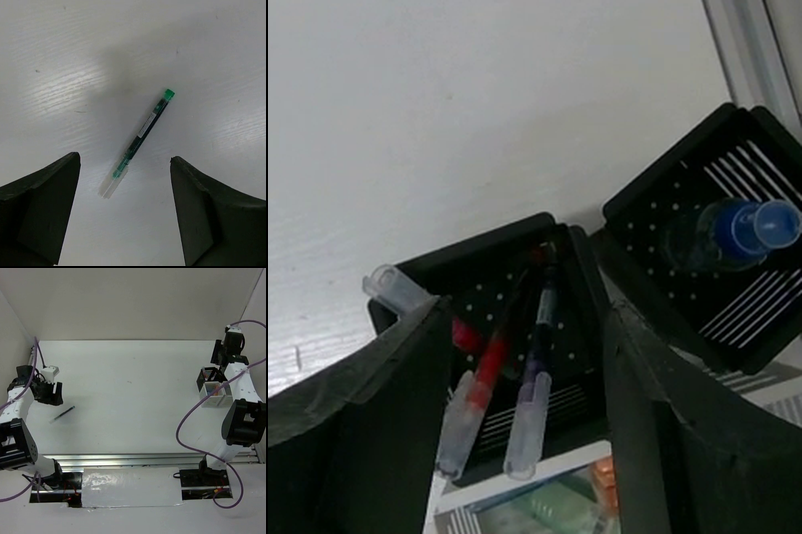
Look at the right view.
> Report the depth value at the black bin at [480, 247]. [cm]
Roughly 23.7 centimeters
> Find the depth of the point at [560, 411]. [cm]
Roughly 27.2 centimeters
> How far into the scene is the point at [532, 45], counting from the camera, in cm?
Roughly 34.9 centimeters
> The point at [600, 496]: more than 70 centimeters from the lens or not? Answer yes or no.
No
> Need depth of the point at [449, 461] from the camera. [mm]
Roughly 231 millimeters
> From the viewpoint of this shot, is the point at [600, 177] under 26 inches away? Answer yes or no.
Yes
